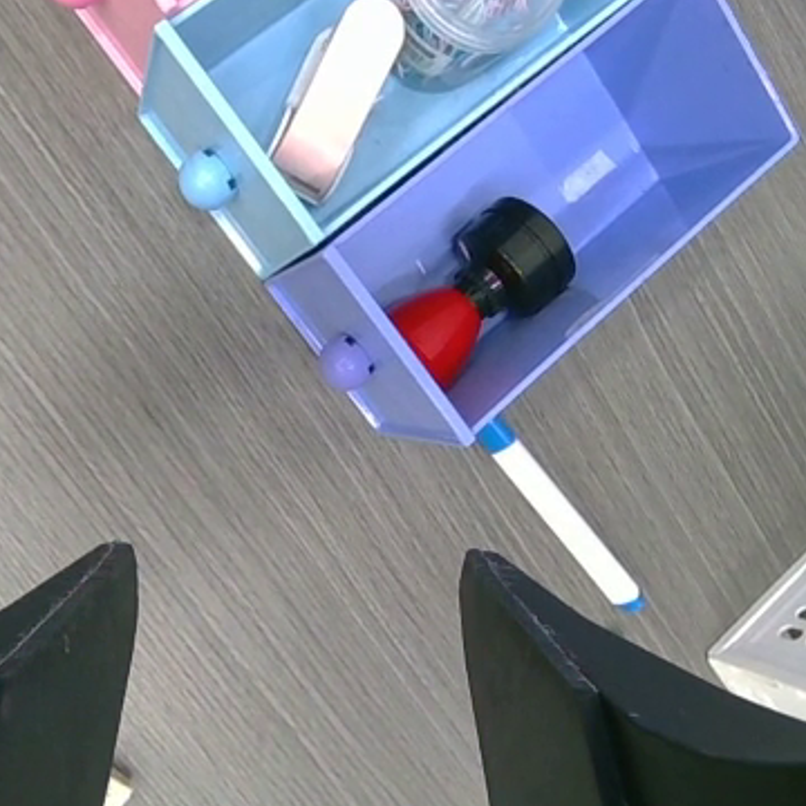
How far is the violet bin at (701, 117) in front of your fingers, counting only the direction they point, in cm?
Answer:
22.7 centimetres along the approach axis.
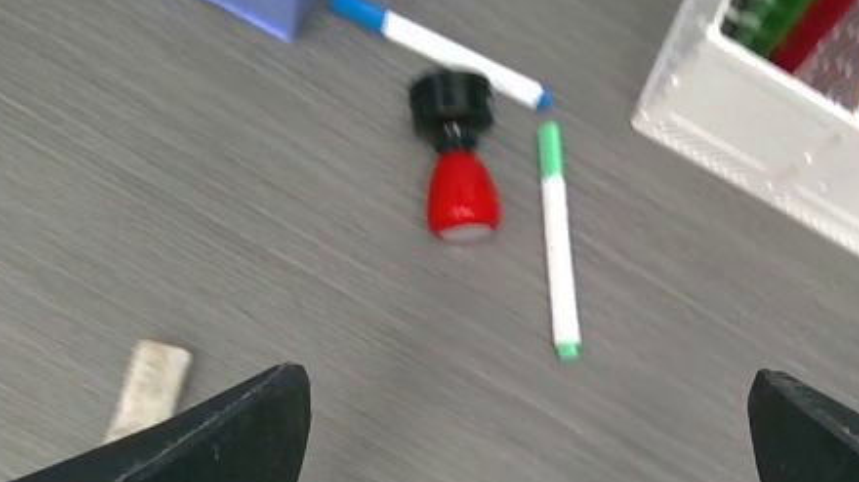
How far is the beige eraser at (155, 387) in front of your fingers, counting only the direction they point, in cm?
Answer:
8.6 centimetres along the approach axis.
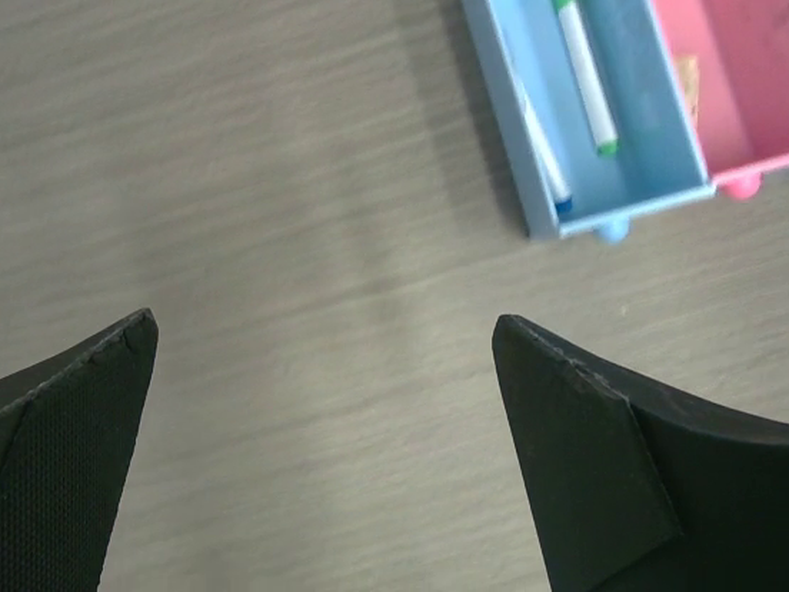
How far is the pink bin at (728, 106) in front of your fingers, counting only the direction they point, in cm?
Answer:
19.8 centimetres along the approach axis.
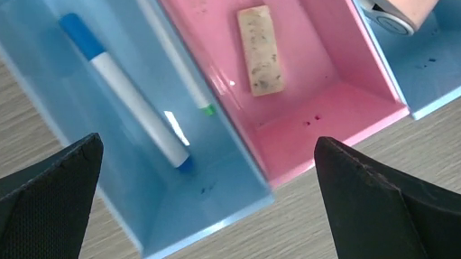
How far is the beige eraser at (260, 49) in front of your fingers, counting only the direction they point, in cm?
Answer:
8.0 centimetres along the approach axis.
